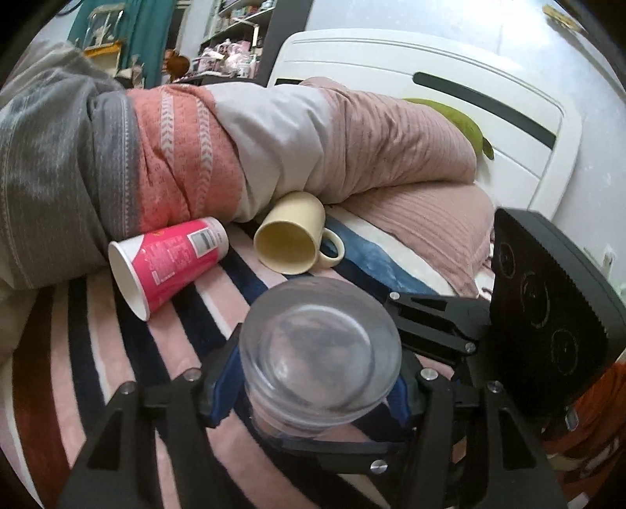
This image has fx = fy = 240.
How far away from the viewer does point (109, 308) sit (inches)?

7.4 inches.

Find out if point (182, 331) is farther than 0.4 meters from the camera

No.

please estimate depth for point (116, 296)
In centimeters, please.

20.2 centimeters.

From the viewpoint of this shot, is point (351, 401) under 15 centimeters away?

Yes.

